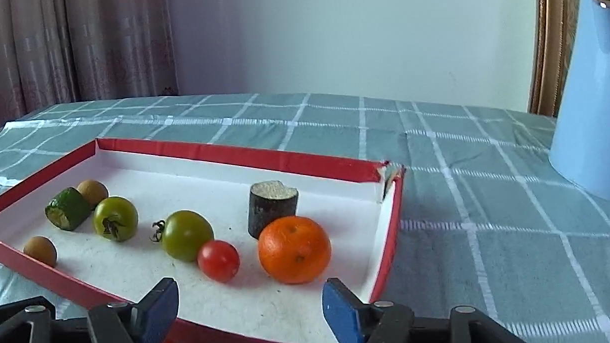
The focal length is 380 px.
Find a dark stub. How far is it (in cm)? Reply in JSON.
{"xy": [273, 208], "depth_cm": 25.7}
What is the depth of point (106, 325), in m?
0.080
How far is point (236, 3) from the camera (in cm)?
114.1
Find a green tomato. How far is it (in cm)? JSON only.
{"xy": [186, 236], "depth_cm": 24.2}
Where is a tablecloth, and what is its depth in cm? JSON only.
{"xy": [480, 183], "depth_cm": 32.2}
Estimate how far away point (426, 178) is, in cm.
33.5
